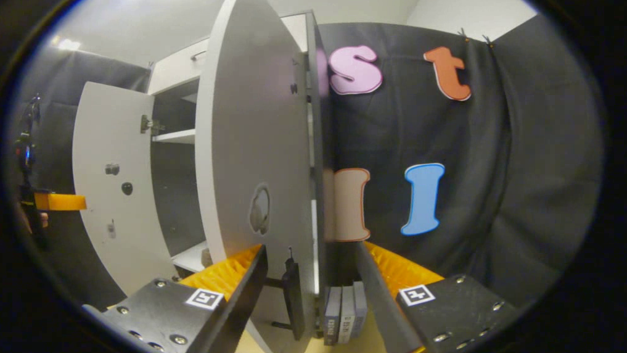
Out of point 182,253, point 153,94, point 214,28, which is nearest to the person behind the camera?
point 214,28

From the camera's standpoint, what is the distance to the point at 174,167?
21.83 inches

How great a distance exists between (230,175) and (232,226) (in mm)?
38

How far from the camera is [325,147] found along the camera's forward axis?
1.259 feet

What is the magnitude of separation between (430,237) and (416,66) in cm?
74.9

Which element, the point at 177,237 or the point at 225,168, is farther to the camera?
the point at 177,237

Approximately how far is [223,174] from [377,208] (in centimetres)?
62.7

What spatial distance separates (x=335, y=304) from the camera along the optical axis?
0.42 metres

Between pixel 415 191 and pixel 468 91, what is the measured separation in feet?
1.72

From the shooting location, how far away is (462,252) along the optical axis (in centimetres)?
63.4

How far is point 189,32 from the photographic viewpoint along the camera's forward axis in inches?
39.31

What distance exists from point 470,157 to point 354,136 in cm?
48.2

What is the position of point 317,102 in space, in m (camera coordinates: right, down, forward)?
(0.007, -0.152, 0.338)

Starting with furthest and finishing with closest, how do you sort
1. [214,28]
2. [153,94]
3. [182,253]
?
[182,253] → [153,94] → [214,28]

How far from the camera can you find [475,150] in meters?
0.58

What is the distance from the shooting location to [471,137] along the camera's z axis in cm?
57.6

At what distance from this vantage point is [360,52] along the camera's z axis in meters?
0.59

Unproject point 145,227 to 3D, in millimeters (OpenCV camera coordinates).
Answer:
(-479, 179, 399)

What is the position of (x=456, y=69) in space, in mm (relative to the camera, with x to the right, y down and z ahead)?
(599, -483, 537)

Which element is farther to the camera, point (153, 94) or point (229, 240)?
point (153, 94)

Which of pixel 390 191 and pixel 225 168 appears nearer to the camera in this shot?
pixel 225 168

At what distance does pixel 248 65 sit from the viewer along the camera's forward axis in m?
0.13

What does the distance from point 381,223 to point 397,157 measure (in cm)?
26.7
